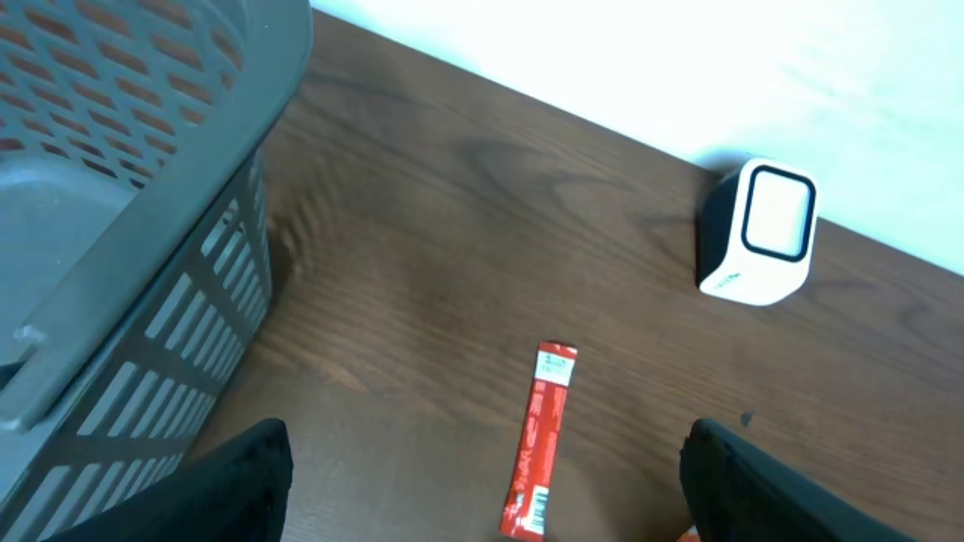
Question: Would cropping away the right half of this picture keep the part of the basket located at [148, 83] in view?
Answer: yes

Question: Which way should the white barcode scanner located at [758, 217] slide to reach the nearer side edge of the photo, right or left?
Answer: right

